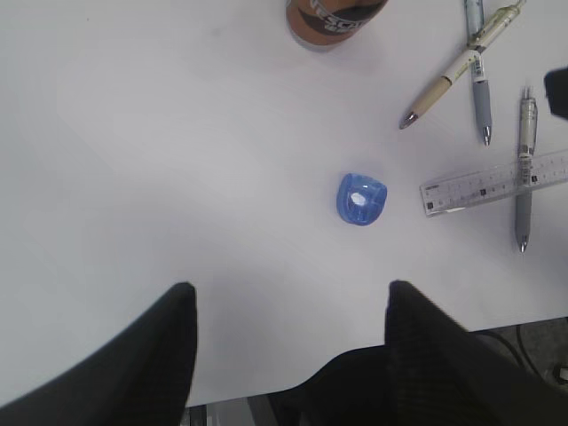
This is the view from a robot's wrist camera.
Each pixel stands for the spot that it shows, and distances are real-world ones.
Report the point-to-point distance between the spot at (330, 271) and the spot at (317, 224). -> 41 millimetres
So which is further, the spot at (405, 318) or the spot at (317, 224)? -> the spot at (317, 224)
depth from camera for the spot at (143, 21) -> 326 millimetres
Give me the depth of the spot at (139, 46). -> 326 millimetres
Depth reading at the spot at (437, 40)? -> 381 millimetres
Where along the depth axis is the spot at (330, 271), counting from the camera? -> 367 millimetres
